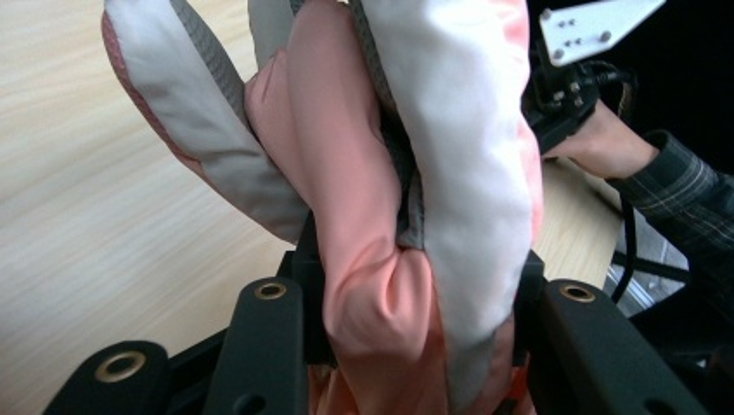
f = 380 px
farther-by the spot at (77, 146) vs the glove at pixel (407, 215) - 14.8 centimeters
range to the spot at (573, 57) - 28.1 centimeters
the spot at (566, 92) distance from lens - 30.6 centimeters
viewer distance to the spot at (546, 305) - 7.0 centimeters
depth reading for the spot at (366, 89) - 7.4 centimeters
